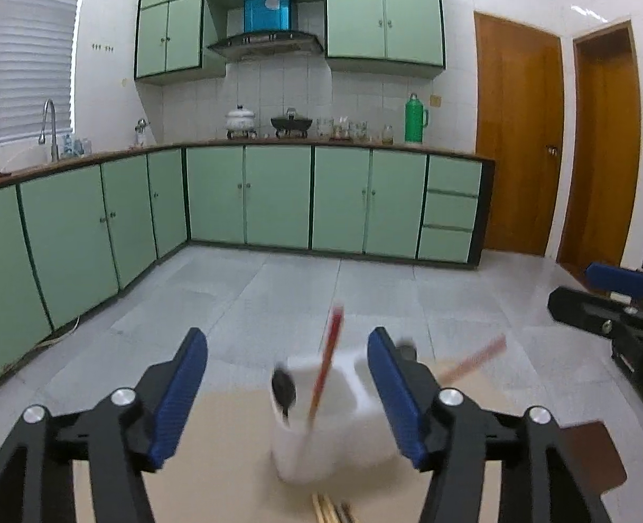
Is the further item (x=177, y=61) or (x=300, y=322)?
(x=177, y=61)

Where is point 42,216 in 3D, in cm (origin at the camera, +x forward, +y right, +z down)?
(94.7, -112.5, -18.2)

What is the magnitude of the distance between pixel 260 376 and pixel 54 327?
95.7cm

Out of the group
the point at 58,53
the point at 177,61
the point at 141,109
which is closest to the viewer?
the point at 58,53

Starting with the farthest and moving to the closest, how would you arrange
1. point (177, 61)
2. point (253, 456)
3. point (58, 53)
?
1. point (177, 61)
2. point (58, 53)
3. point (253, 456)

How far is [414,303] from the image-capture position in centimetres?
165.0

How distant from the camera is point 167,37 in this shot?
5.905 feet

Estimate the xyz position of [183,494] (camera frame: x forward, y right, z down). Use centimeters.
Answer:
(24.2, -13.1, 23.6)

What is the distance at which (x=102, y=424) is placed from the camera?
0.057 metres

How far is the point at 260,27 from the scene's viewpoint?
1851 millimetres

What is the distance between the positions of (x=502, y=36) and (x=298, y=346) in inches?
106.95

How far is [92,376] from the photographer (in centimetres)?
94.5

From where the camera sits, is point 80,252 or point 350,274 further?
point 350,274

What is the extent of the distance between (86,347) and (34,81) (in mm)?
1535

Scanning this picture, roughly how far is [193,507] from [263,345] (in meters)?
1.051

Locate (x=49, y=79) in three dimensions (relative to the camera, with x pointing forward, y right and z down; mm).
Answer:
(1177, -1571, -1086)

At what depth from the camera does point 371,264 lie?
6.965 feet

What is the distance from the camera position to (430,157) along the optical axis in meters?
1.834

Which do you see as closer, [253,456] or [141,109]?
[253,456]

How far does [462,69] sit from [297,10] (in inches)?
53.58

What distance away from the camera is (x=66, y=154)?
1426 millimetres

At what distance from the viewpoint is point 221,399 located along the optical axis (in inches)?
14.69

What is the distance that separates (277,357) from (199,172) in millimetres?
1488
